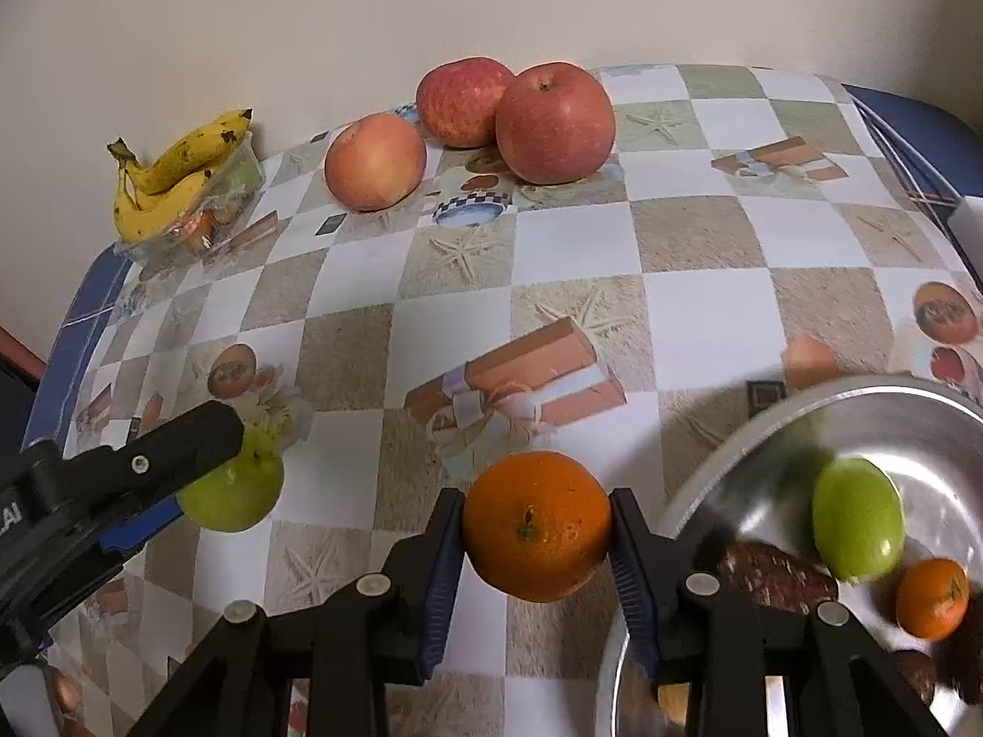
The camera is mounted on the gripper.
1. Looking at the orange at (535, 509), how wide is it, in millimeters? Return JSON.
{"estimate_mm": 36}
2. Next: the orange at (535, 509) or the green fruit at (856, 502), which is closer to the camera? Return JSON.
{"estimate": "orange"}
